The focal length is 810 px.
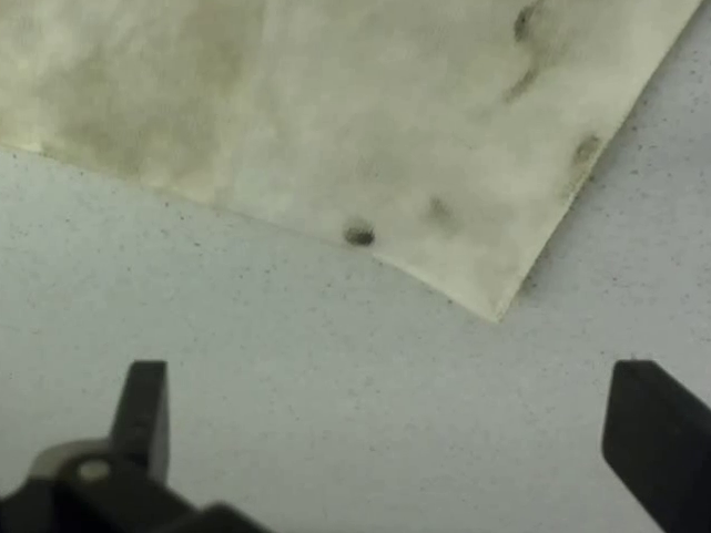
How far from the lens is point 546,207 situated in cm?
39.9

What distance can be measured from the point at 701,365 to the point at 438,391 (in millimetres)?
135

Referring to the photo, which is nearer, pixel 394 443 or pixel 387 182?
pixel 387 182

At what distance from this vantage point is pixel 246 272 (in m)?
0.438

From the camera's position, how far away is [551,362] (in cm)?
46.4

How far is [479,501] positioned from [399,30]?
335 millimetres

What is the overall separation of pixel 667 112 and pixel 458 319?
0.145 m

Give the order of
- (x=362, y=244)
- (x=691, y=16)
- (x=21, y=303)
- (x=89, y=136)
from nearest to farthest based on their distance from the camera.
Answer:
1. (x=691, y=16)
2. (x=89, y=136)
3. (x=362, y=244)
4. (x=21, y=303)

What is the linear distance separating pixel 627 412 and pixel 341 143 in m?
0.236

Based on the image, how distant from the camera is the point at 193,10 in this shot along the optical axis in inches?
13.40

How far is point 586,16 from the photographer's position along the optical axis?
33.9 cm

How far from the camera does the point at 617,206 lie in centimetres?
39.7

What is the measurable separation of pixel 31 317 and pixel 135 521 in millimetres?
413

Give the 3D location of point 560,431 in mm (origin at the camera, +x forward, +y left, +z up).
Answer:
(499, -117, -97)

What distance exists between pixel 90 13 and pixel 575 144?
21.8 cm

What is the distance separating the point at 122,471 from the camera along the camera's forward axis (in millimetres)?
111

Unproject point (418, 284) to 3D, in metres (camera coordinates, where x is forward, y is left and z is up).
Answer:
(0.434, -0.032, -0.009)

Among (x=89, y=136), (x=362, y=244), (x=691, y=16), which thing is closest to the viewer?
(x=691, y=16)

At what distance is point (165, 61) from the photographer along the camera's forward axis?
0.353m

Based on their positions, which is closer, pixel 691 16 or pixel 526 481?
pixel 691 16

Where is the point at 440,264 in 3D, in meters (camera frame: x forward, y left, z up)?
(0.425, -0.042, 0.001)

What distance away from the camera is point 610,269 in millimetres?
421
